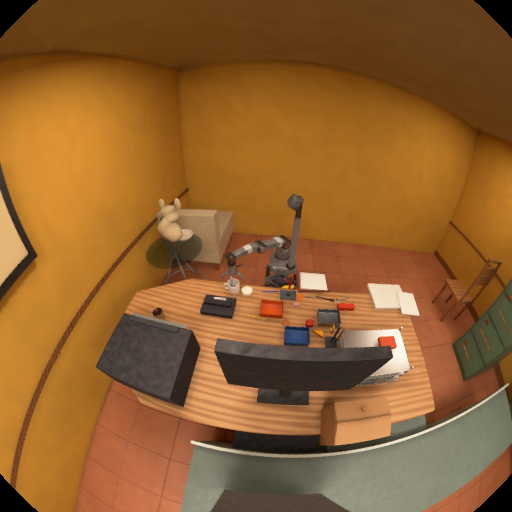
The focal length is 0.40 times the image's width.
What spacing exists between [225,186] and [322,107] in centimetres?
201.4

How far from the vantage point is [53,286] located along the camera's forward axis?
978mm

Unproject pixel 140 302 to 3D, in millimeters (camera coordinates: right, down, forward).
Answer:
(-1030, 415, 1572)

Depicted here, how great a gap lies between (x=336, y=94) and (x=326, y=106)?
0.842ft

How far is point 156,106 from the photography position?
1.883m

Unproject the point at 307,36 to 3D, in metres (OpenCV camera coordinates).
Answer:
(0.470, -2.002, 1.013)

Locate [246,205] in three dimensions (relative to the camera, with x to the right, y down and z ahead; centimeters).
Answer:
(-16.4, -87.4, 342.9)

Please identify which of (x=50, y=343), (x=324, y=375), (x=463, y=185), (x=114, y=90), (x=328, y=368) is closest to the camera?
(x=328, y=368)

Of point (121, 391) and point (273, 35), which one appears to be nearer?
point (273, 35)

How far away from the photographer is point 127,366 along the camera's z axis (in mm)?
886

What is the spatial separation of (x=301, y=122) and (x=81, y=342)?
3.717 metres

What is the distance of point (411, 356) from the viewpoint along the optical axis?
1138 millimetres

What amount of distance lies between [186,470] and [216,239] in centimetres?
265.5

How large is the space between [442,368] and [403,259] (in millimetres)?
2267

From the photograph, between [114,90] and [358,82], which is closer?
[114,90]

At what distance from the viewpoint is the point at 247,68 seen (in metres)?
1.990

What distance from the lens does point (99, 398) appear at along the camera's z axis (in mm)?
1276

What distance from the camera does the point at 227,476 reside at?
65.7cm

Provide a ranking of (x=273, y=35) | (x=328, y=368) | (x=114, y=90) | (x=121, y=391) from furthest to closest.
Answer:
1. (x=121, y=391)
2. (x=114, y=90)
3. (x=273, y=35)
4. (x=328, y=368)

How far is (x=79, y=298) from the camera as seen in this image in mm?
1260

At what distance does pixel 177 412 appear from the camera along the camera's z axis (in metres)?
0.913

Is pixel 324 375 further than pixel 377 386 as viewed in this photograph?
No

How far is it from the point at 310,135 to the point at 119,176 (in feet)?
8.431
